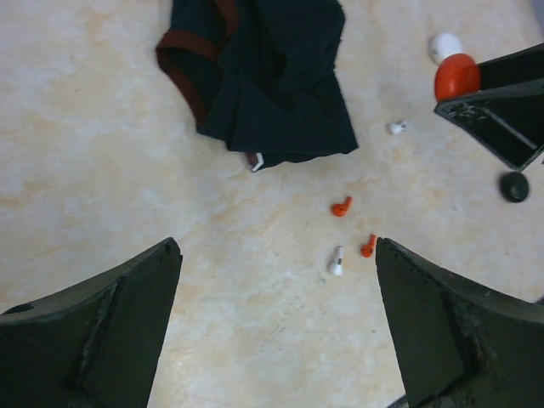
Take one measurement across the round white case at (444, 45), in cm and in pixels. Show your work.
Physical size ≈ 4.8 cm
Opposite edges: (429, 54), (458, 39)
Size in pixels = √((458 - 429)² + (54 - 39)²) = 33 px
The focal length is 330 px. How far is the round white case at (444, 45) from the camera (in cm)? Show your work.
Depth = focal length · physical size / size in pixels = 330 · 4.8 / 33 = 48.0 cm
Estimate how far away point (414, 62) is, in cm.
47.3
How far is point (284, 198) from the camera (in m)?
0.368
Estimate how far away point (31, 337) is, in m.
0.061
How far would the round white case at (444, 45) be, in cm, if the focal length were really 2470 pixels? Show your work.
Depth = focal length · physical size / size in pixels = 2470 · 4.8 / 33 = 359.3 cm
